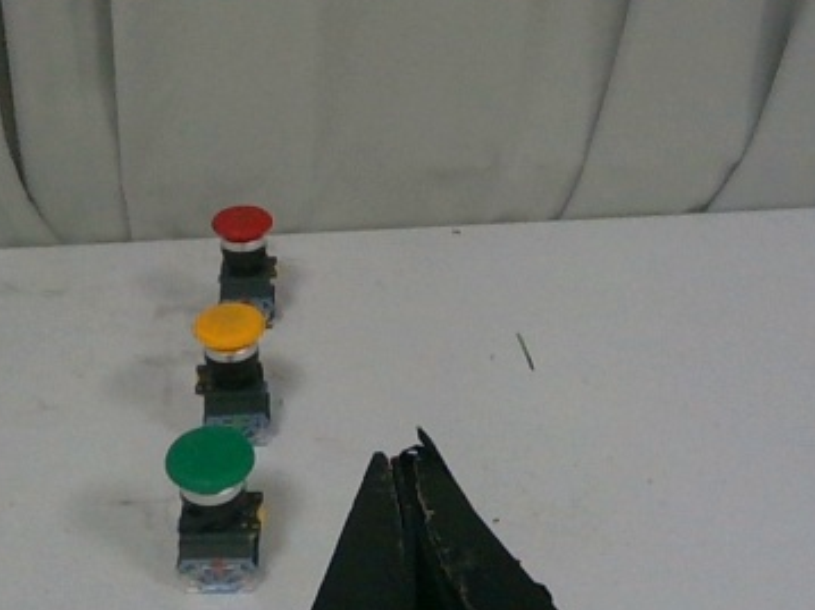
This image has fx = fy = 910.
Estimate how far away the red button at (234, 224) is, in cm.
55.5
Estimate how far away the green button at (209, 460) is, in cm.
38.7
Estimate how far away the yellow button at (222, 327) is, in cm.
48.1
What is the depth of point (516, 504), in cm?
45.7
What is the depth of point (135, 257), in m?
0.668
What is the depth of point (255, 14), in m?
0.578
